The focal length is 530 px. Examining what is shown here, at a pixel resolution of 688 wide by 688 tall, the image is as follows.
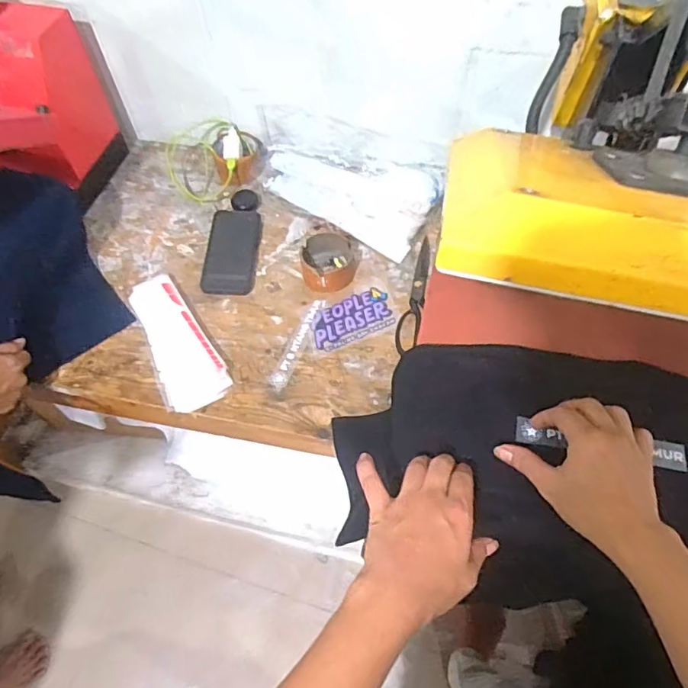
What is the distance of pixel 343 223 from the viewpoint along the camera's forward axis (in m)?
0.89

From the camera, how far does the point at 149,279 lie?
2.818ft

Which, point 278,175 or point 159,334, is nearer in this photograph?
point 159,334

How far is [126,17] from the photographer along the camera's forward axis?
854 millimetres

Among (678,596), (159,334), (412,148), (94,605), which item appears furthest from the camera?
(94,605)

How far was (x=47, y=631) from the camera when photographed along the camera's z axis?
1280mm

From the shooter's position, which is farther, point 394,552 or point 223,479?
point 223,479

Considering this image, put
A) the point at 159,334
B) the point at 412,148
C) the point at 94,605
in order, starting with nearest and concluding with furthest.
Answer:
1. the point at 159,334
2. the point at 412,148
3. the point at 94,605

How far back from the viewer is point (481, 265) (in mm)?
345

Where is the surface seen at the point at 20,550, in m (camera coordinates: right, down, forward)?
(-0.820, 0.523, 1.344)

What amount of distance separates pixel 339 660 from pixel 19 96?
0.88 metres

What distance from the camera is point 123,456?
54.50 inches

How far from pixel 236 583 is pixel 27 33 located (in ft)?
3.96

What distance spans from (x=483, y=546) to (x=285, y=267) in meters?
0.54

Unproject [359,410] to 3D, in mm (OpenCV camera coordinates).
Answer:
(21, 91, 727)

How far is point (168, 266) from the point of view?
87.7cm

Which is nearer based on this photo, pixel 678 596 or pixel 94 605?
pixel 678 596

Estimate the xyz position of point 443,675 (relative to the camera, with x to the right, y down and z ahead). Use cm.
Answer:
(21.8, 72.7, 116.4)

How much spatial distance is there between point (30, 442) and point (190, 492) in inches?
21.07

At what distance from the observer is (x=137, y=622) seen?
49.18 inches

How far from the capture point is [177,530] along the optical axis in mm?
1373

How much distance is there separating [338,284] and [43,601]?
1.14 metres

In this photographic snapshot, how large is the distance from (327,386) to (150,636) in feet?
2.96
